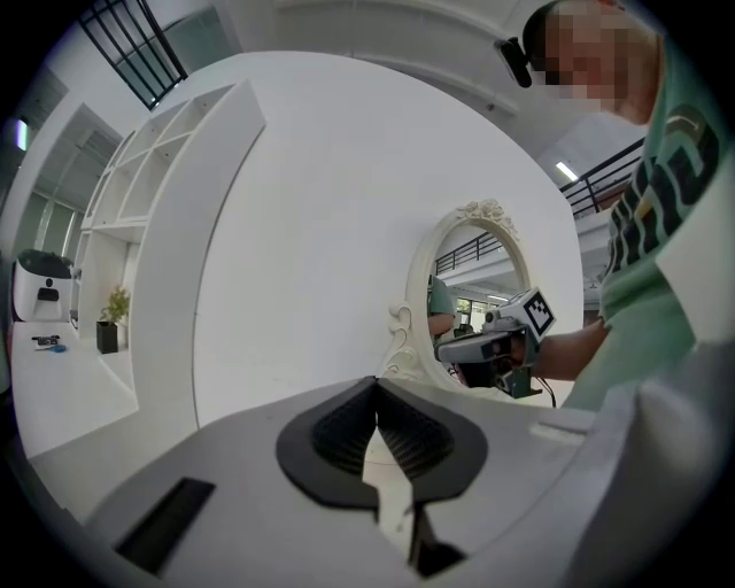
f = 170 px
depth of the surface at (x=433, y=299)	0.531 m
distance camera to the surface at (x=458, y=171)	0.591 m
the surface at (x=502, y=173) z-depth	0.619 m
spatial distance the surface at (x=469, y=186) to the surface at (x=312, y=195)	0.615 m
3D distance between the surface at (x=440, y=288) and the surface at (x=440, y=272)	0.055 m
